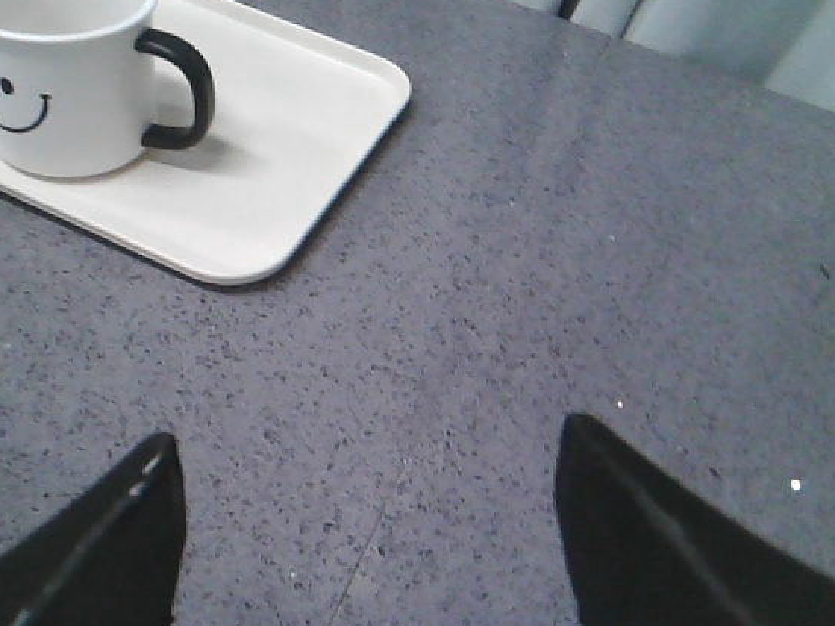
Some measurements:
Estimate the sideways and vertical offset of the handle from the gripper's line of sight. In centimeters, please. 10.4 centimetres to the left, then 5.0 centimetres up.
